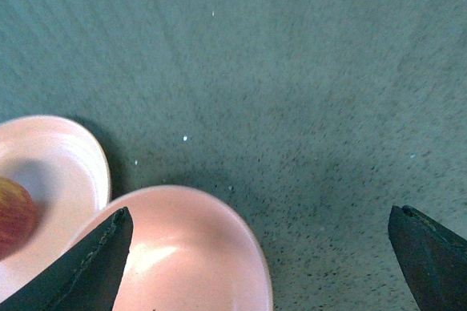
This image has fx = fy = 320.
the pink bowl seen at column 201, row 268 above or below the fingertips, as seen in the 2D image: Below.
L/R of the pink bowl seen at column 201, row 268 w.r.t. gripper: Left.
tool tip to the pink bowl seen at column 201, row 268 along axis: 79 mm.
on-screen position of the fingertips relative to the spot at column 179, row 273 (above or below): Above.
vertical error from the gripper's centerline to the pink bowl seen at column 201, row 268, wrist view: 125 mm down.
